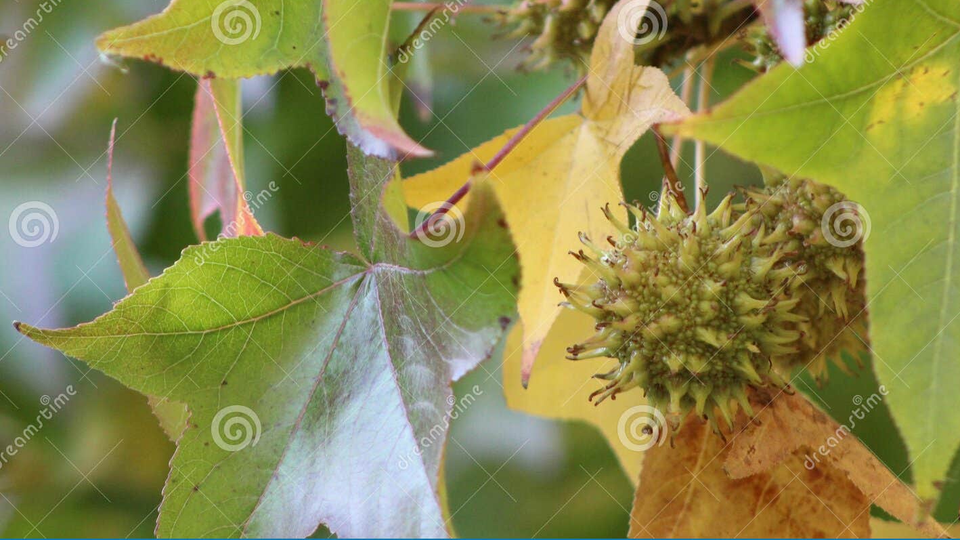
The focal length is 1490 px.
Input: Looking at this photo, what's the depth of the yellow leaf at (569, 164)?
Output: 23 cm
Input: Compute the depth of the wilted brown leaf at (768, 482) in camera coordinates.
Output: 23 cm
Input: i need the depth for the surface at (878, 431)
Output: 31 cm
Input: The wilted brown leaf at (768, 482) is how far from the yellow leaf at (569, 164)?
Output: 6 cm
